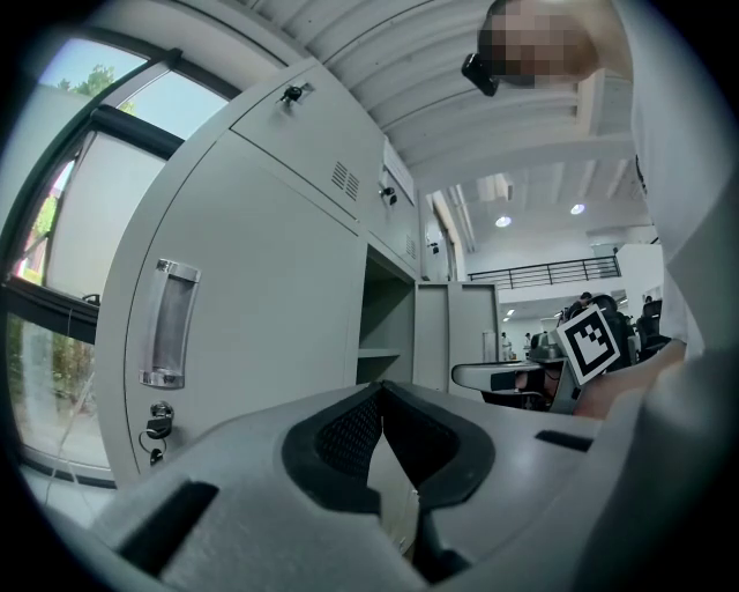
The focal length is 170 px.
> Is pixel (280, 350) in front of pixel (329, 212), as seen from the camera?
yes
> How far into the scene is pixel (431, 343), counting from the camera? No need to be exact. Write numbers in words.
forty-nine centimetres
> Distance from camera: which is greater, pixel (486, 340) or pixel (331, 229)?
pixel (486, 340)
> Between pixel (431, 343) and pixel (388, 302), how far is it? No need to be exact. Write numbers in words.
twenty centimetres
